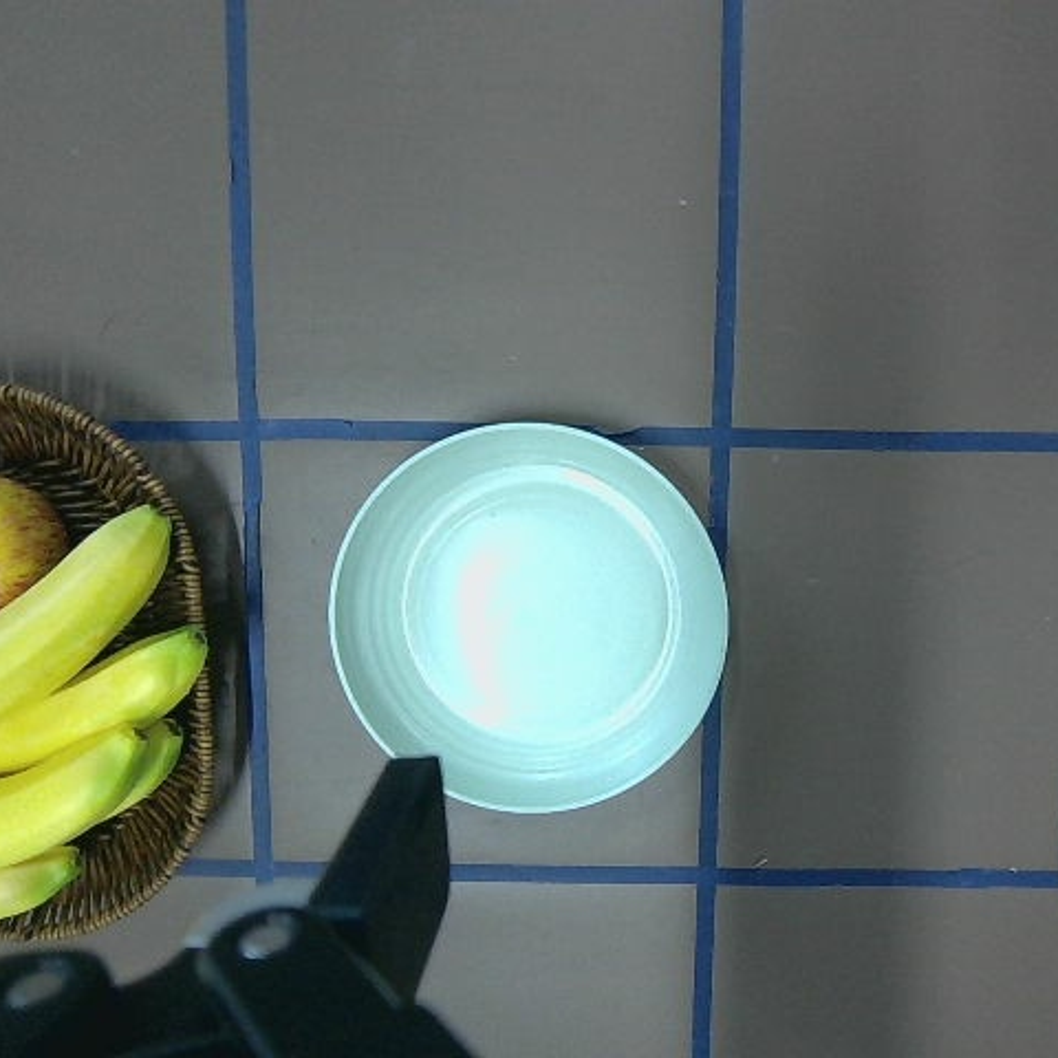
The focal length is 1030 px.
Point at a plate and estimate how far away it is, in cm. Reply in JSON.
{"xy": [532, 611], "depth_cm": 52.7}
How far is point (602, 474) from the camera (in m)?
0.51
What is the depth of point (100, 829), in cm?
53.3
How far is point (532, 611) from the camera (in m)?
0.53
